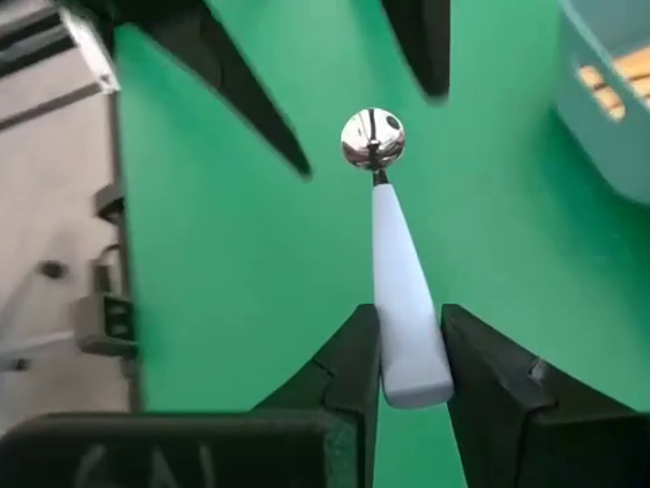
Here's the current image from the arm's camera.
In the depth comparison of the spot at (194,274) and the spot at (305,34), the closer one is the spot at (194,274).
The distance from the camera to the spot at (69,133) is 75 inches.
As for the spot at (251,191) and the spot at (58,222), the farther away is the spot at (58,222).
